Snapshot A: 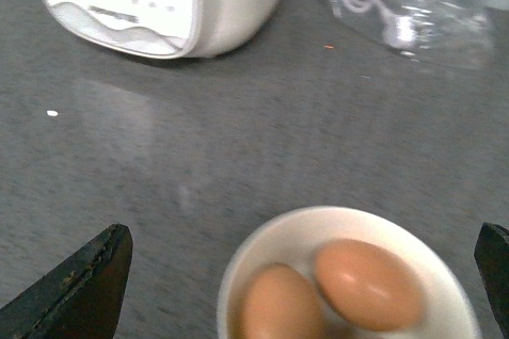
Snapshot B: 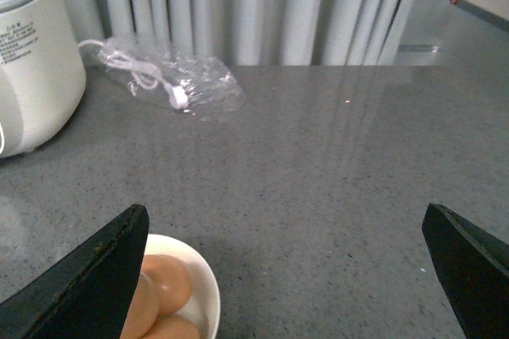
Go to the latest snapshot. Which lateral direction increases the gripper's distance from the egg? right
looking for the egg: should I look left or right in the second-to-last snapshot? right
